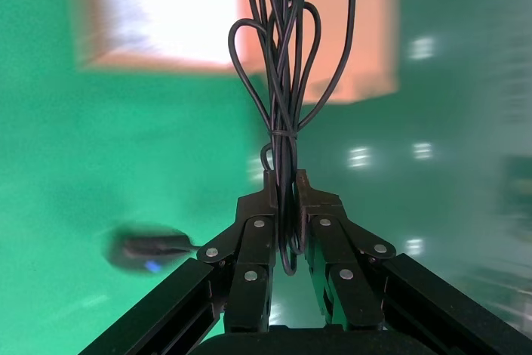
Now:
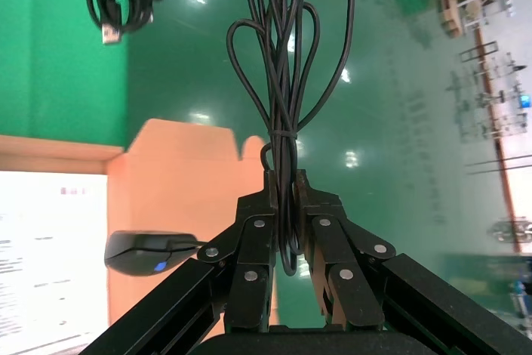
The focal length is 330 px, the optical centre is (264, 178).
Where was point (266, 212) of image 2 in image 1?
on the gripper
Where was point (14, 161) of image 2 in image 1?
out of view
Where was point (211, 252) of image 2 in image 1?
on the gripper
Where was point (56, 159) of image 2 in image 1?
out of view
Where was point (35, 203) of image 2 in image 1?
out of view
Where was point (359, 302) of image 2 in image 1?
on the gripper
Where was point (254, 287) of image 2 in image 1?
on the gripper
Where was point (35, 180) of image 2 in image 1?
out of view
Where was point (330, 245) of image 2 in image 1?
on the gripper
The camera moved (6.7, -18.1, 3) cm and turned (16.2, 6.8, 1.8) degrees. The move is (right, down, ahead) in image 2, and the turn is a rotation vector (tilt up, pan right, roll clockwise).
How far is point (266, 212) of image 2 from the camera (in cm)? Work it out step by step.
In image 1: it moves with the camera, so can't triangulate
Depth by eye ≈ 12.5 cm
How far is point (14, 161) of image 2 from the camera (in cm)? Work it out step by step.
In image 1: out of view, so can't triangulate
Depth by eye ≈ 36.2 cm
